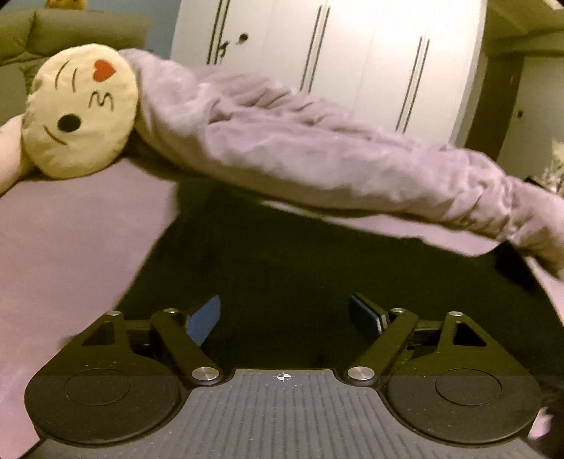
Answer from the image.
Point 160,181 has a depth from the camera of 17.4 inches.
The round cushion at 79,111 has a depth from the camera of 13.8 inches.
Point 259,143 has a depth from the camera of 17.0 inches.
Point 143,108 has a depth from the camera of 17.6 inches.
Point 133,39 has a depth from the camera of 41.7 inches.
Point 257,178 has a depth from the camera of 16.8 inches.
